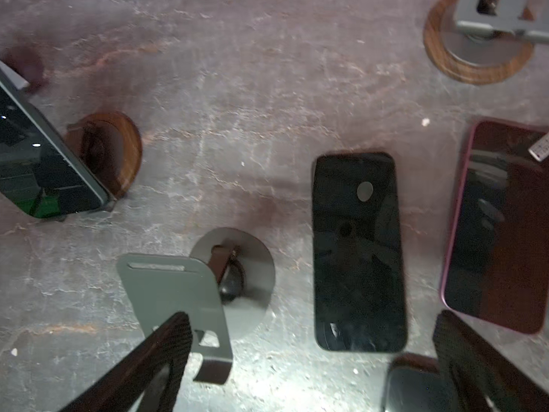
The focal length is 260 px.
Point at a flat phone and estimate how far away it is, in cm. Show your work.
Pixel: (358, 253)
Endpoints: (313, 253), (401, 252)
Apparent size = sqrt((401 - 313)^2 + (253 - 252)^2) = 88 px
True size ≈ 7.1 cm
Depth = focal length * true size / apparent size = 260 * 7.1 / 88 = 21.0 cm
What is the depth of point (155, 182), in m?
0.248
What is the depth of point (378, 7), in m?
0.255
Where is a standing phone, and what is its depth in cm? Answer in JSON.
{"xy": [17, 139], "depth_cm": 18.0}
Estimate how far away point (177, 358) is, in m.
0.088
